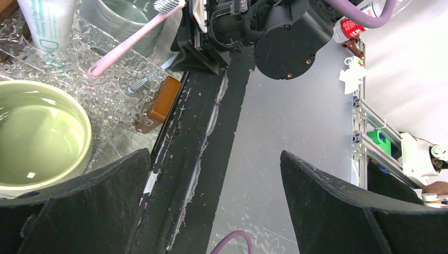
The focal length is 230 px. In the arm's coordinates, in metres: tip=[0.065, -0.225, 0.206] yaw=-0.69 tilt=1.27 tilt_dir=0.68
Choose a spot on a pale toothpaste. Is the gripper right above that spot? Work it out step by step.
Pale toothpaste: pixel (48, 14)
Going straight down, the gripper lands at: (138, 178)
Error right in the picture ~ -0.119 m
Error up in the picture ~ 0.120 m
Picture right, in the arm's axes = (cos(yaw), sin(yaw)) = (cos(-0.69), sin(-0.69)) = (0.771, -0.637)
Picture up, in the arm's axes = (-sin(yaw), cos(yaw)) = (0.637, 0.771)
Move = error right * picture right + error up * picture up = -0.119 * (0.771, -0.637) + 0.120 * (0.637, 0.771) = (-0.015, 0.168) m
Target = tip + move = (0.065, -0.225) + (-0.015, 0.168) = (0.050, -0.057) m
Length of the move = sqrt((-0.015)**2 + 0.168**2) = 0.169 m
Lined up (within 0.02 m)? 0.169 >= 0.02, so no
